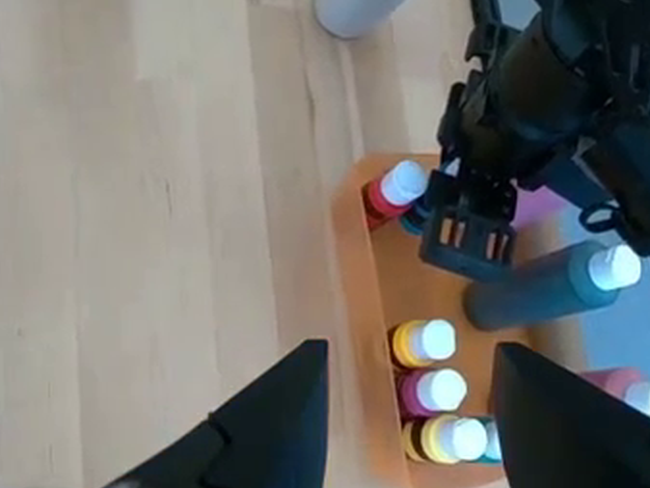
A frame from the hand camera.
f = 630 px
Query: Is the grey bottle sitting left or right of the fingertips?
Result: Right, no doubt.
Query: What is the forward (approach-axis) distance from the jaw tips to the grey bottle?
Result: Still 12.5 inches.
